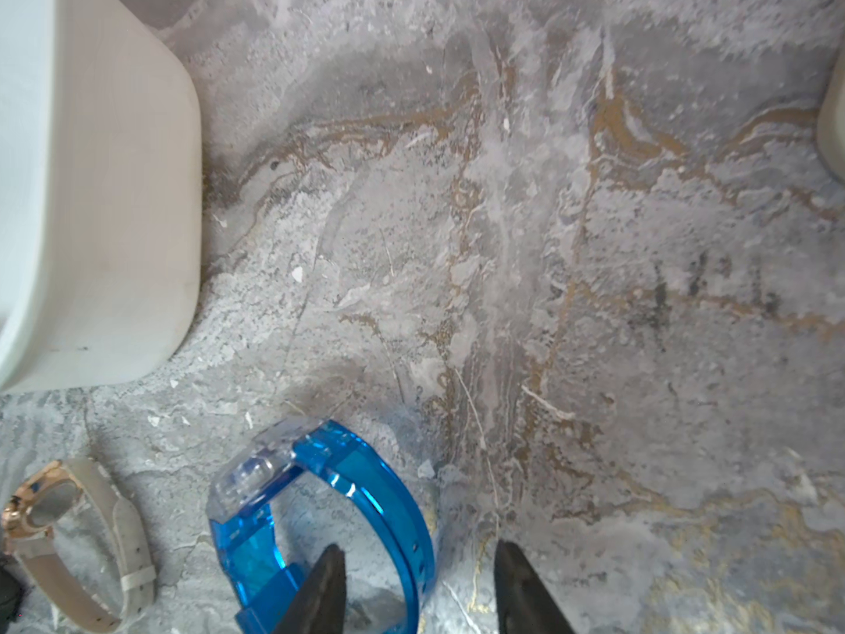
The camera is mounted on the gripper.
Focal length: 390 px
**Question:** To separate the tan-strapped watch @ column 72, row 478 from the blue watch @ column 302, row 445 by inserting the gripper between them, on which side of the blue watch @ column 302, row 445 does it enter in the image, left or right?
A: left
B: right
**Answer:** A: left

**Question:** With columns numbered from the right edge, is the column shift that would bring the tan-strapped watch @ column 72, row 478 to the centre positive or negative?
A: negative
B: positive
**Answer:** A: negative

